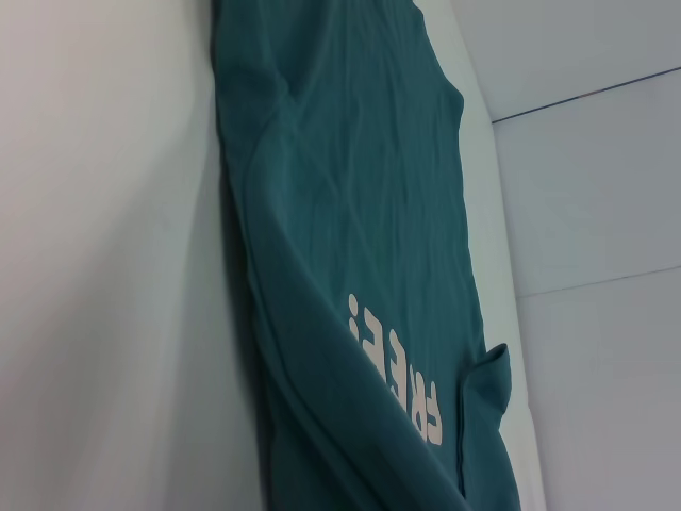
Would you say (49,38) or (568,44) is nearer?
(49,38)

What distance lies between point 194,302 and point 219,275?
22mm

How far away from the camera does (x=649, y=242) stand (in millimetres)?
1048

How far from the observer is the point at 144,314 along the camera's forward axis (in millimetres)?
208

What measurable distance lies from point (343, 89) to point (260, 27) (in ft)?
0.446

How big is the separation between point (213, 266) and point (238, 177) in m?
0.043

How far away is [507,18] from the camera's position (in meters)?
1.091

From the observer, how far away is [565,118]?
4.009 feet

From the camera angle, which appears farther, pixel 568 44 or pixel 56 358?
pixel 568 44

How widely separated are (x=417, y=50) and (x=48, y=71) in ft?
1.870

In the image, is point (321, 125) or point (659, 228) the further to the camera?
point (659, 228)

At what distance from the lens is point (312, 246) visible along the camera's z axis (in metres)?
0.334

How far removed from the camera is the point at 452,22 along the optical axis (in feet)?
3.439

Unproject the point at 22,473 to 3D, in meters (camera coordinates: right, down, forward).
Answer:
(-0.074, 0.051, 0.156)

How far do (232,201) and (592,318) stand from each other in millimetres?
885

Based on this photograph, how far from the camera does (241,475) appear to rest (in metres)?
0.239

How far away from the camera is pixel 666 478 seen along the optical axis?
87.6 cm

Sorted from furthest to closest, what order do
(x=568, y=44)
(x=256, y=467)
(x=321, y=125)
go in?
1. (x=568, y=44)
2. (x=321, y=125)
3. (x=256, y=467)

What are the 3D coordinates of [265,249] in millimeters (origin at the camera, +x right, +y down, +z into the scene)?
(-27, -4, 260)

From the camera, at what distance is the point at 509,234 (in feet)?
3.827

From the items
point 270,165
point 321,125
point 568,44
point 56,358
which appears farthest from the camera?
point 568,44

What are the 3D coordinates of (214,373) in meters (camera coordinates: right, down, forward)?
(-0.043, 0.041, 0.236)

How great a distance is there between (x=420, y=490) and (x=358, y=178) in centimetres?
23.5
